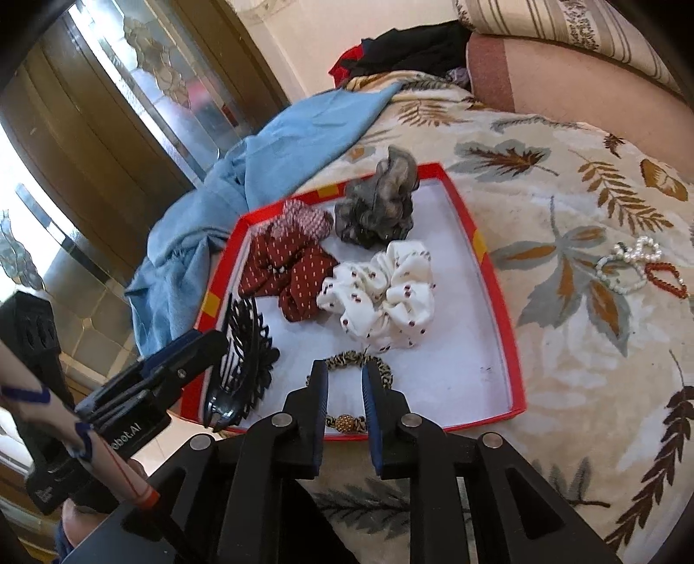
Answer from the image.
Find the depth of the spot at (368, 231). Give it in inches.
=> 8.6in
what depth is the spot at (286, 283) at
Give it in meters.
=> 0.219m
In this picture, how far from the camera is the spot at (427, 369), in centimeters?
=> 16.9cm
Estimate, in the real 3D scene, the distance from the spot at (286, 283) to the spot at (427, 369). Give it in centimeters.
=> 13.0cm
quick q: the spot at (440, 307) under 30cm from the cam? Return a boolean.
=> true
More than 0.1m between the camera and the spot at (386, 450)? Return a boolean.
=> false
